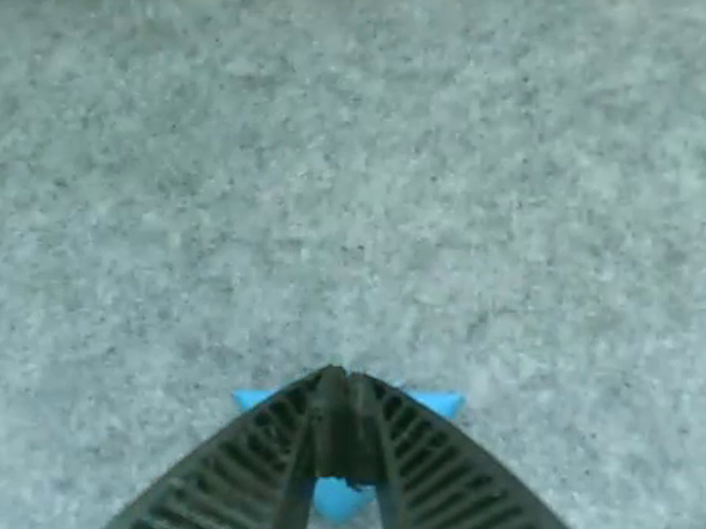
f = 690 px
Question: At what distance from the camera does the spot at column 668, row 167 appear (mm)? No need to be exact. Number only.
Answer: 148

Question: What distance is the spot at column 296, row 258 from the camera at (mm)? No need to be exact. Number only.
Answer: 163

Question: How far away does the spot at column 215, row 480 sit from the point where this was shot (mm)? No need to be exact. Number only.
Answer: 89

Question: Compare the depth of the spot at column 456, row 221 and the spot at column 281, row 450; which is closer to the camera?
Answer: spot at column 281, row 450

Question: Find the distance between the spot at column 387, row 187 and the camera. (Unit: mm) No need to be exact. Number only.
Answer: 164

